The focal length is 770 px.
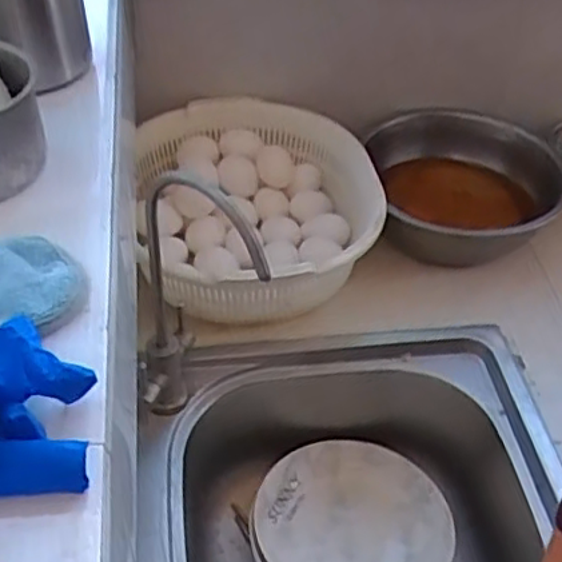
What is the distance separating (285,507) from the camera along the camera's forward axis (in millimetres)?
786

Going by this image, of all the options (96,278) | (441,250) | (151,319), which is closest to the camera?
(96,278)

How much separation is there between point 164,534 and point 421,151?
1.809 feet

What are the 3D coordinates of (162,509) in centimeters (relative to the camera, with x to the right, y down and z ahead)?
(-10.0, 19.3, 64.3)

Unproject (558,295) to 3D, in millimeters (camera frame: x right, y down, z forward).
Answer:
(332, 18, 928)

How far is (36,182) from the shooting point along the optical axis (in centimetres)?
49.3

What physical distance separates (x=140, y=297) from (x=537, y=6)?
0.56m

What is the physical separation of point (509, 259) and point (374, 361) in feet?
0.75

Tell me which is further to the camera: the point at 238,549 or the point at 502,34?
the point at 502,34

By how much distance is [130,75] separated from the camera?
870 mm

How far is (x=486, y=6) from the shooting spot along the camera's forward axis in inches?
34.66

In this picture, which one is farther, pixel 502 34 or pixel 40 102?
pixel 502 34

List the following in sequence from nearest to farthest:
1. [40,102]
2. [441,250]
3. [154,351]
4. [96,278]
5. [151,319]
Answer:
[96,278] → [40,102] → [154,351] → [151,319] → [441,250]

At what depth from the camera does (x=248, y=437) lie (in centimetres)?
79.7

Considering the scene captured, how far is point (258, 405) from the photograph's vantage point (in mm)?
773

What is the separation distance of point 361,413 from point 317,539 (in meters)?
0.14

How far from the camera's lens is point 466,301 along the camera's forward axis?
89.1 cm

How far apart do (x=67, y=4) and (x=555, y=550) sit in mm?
507

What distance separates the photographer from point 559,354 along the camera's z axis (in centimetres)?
93.9

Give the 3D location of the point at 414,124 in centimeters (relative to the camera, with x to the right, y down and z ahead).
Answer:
(16.1, -18.8, 94.4)

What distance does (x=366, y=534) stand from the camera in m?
0.78

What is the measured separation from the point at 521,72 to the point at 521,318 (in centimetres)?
29.0

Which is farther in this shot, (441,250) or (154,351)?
(441,250)
